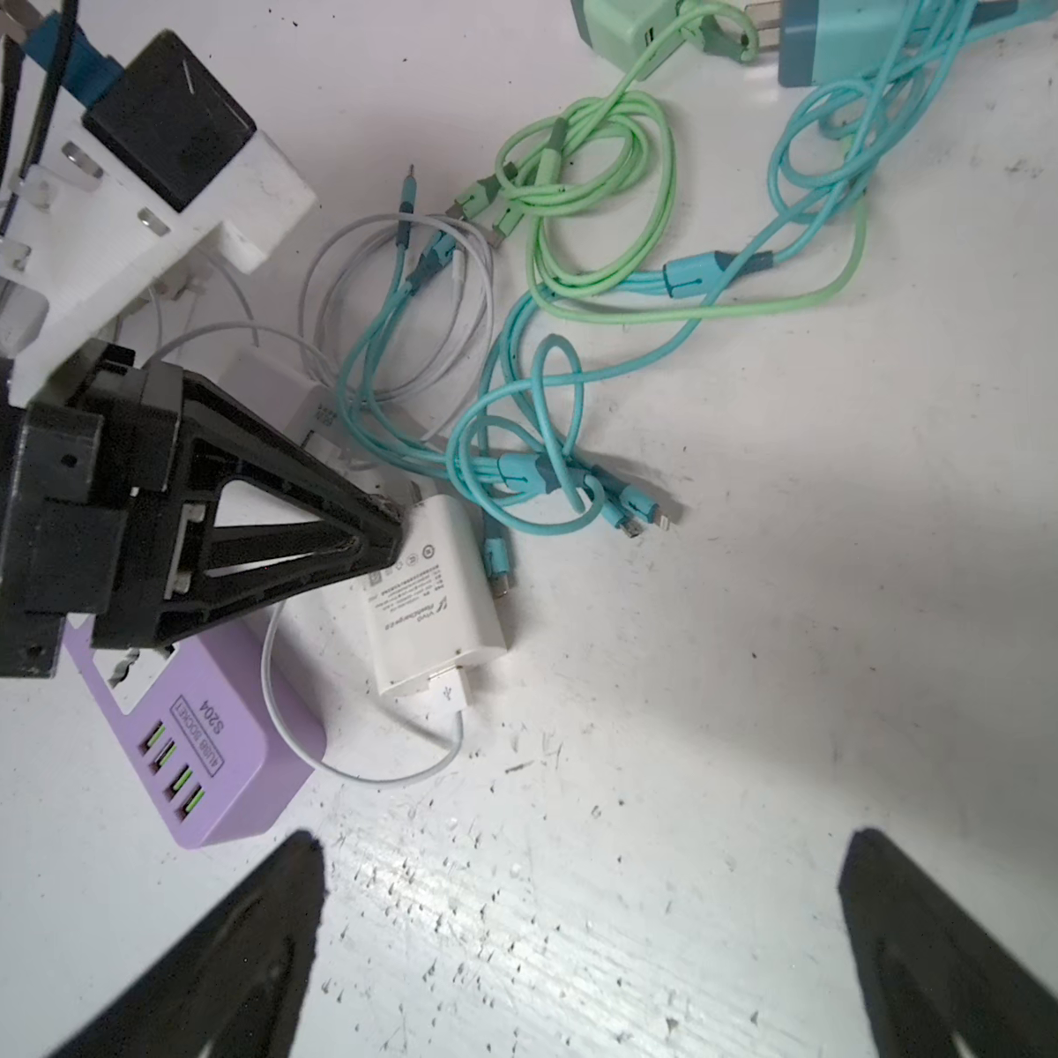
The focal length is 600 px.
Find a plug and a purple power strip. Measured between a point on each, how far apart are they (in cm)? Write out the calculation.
Plug: at (833, 38), depth ~ 22.9 cm
Purple power strip: at (211, 758), depth ~ 21.8 cm
Offset in the image plane ~ 34.6 cm
Depth offset = 22.9 - 21.8 = 1.1 cm
Distance = sqrt(offset in the image plane**2 + depth offset**2) = sqrt(34.6**2 + 1.1**2) = 34.6 cm
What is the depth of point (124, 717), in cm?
23.3
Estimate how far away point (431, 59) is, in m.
0.32
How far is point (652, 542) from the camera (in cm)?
22.3
